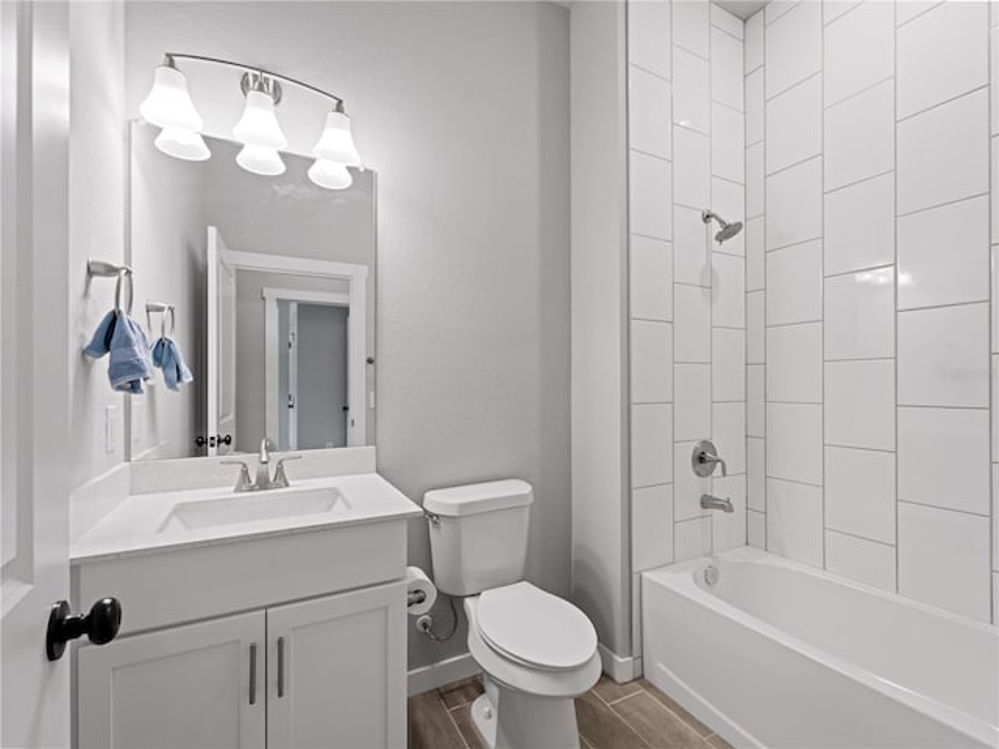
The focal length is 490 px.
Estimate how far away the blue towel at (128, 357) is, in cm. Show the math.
Endpoints: (123, 310), (120, 391)
Actual size ≈ 18.9 cm
Apparent size = √((123 − 120)² + (391 − 310)²) = 81 px
Distance = focal length × actual size ÷ apparent size = 490 × 18.9 ÷ 81 = 114.3 cm
